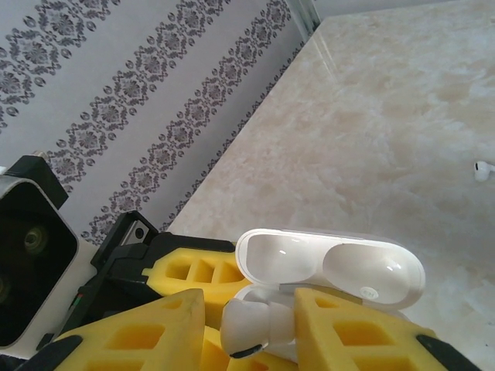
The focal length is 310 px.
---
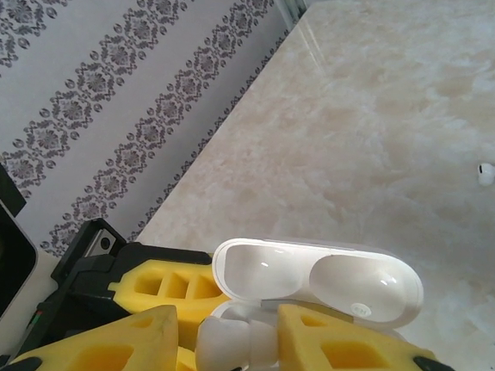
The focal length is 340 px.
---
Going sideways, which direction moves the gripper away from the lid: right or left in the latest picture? left
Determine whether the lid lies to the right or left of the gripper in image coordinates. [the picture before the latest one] right
